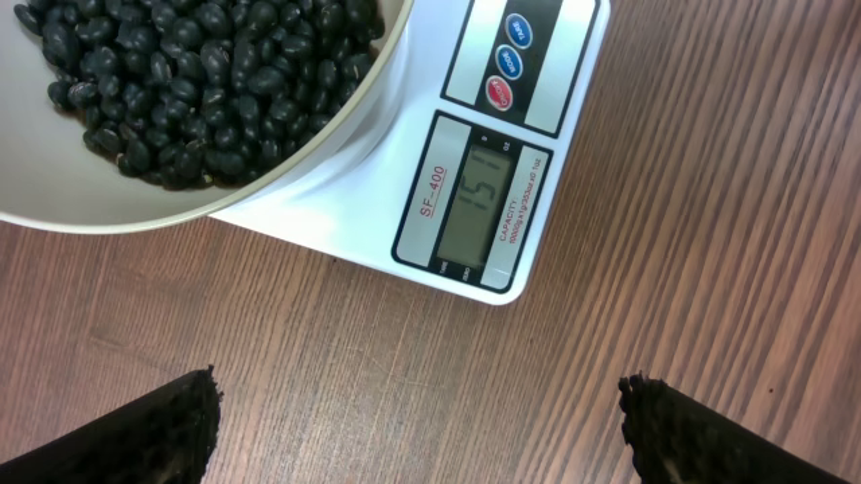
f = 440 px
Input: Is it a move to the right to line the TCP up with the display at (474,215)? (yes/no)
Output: Yes.
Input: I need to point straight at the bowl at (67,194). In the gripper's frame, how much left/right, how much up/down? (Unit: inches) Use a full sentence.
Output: To line the gripper up with the bowl at (67,194) in its own frame, it should move 4.4 in left and 1.1 in up.
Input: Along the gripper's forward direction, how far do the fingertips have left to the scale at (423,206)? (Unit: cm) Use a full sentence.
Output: Along where the gripper points, the separation between its tips and the scale at (423,206) is 10.5 cm.
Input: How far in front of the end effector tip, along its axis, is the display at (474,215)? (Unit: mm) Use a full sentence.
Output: The axial distance from the jaws to the display at (474,215) is 106 mm.
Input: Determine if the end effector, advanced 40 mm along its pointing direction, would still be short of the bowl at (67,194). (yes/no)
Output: Yes.
